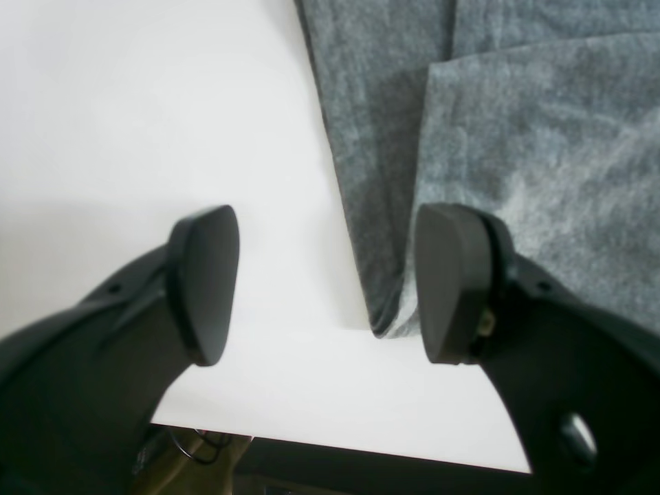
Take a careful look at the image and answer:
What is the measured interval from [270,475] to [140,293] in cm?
60.9

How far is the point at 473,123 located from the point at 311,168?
82mm

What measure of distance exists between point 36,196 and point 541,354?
1.008ft

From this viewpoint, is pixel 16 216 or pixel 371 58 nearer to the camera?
pixel 371 58

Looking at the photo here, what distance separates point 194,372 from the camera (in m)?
0.235

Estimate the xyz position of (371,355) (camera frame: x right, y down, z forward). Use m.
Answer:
(0.023, 0.059, 0.201)

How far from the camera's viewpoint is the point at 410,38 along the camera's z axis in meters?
0.179

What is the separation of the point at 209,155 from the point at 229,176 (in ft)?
0.058

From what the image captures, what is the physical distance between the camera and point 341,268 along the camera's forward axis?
0.659 ft

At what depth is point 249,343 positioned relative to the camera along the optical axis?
0.221 meters

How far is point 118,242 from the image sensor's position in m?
0.240

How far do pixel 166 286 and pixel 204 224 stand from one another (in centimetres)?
2.0

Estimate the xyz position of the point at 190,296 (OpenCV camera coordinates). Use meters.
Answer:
(-0.031, 0.011, 0.085)

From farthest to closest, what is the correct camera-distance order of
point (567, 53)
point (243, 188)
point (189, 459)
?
1. point (189, 459)
2. point (243, 188)
3. point (567, 53)

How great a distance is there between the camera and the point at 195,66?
0.699 ft

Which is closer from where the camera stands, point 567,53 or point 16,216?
point 567,53

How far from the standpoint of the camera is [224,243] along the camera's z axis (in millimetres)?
107

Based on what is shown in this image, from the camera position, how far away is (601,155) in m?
0.158

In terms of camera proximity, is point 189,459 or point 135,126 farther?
point 189,459

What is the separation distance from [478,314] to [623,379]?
27mm

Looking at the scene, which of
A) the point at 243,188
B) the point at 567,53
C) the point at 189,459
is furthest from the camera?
the point at 189,459

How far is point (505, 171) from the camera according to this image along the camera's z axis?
15.9 cm

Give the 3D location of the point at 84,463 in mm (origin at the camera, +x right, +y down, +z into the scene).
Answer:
(-43, 38, 65)
